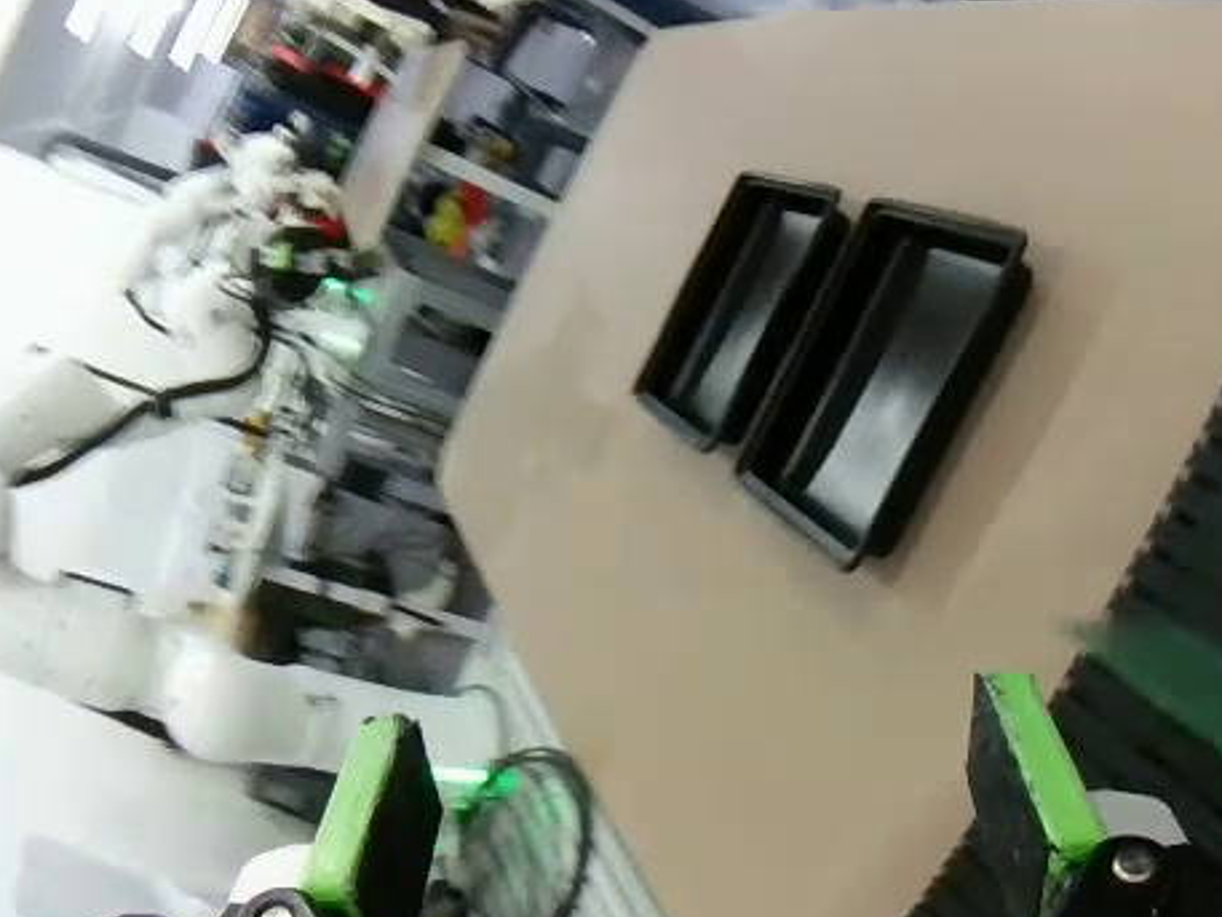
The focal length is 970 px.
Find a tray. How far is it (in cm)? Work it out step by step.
Position in the image: (923, 298)
Opposite edges: (803, 531), (964, 217)
Apparent size = √((964 - 803)² + (531 - 217)²) = 353 px
Real size ≈ 19.0 cm
Distance from the camera = focal length × real size / apparent size = 970 × 19.0 / 353 = 52.2 cm
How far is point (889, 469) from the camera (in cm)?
52.0
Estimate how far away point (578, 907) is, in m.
0.865
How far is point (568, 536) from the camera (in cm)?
79.3
